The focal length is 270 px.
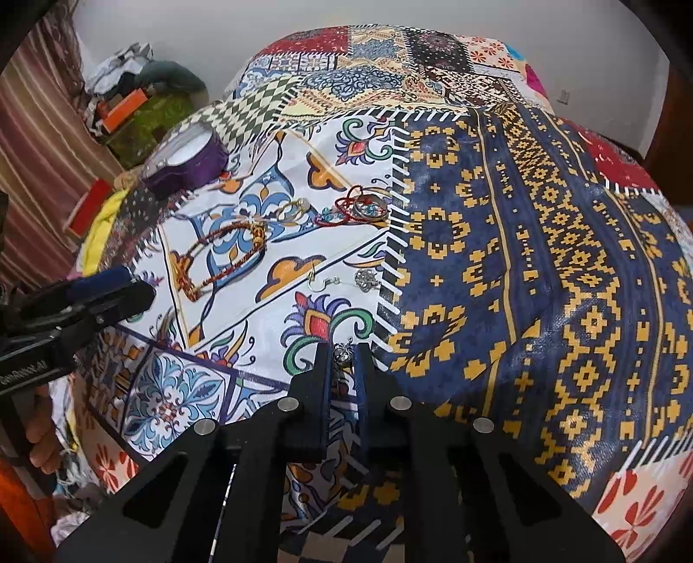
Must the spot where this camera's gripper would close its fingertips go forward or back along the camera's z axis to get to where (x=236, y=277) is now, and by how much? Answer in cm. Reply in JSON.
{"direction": "forward", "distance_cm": 2.3}

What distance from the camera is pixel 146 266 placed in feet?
0.566

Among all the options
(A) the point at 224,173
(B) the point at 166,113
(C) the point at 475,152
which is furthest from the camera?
(B) the point at 166,113

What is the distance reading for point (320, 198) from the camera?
0.591ft

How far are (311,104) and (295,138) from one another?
64 millimetres

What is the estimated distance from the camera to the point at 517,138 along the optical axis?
0.148m

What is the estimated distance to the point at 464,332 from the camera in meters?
0.094

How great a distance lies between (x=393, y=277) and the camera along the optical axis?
5.44 inches

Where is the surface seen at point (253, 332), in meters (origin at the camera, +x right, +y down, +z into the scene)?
(-0.043, 0.023, 0.131)

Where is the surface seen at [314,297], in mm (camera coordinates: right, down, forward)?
(-12, 6, 137)

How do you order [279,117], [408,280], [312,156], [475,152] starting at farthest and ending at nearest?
1. [279,117]
2. [312,156]
3. [475,152]
4. [408,280]

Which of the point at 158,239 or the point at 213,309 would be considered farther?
the point at 158,239

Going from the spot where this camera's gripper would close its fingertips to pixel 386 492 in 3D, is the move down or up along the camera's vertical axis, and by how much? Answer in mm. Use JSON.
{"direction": "down", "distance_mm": 38}

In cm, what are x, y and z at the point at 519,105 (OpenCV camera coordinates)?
(15.7, -15.6, 15.1)

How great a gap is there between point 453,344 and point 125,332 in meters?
0.198

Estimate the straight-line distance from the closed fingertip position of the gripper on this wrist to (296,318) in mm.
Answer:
30

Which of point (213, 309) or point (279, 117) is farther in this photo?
point (279, 117)

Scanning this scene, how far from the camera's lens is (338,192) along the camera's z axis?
0.178 meters

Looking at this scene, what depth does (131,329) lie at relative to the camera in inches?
5.63

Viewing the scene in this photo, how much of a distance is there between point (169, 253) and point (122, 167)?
1.796m

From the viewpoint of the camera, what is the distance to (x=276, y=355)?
12.3cm

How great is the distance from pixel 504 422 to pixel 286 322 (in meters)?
0.106

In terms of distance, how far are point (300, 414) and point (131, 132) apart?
170.0 centimetres

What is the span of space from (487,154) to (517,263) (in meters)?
0.105

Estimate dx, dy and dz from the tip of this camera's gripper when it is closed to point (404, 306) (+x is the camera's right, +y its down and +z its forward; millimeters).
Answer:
(32, -27, 0)

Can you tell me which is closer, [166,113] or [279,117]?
[279,117]

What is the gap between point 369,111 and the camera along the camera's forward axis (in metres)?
0.179
